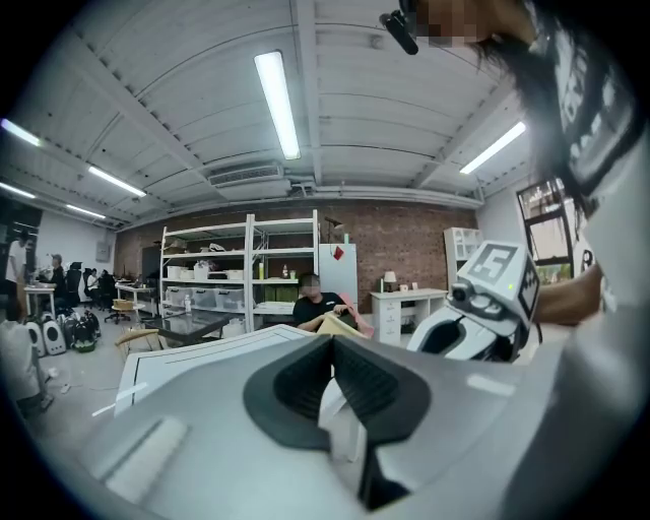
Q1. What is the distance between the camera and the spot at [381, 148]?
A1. 2.02 m

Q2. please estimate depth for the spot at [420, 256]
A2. 2.88 m

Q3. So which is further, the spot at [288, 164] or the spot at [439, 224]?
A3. The spot at [439, 224]

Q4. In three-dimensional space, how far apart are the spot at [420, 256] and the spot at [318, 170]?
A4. 2.57 m

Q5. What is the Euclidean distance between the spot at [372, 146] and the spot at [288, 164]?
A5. 1.40 m

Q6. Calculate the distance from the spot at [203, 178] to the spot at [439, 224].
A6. 4.78 m

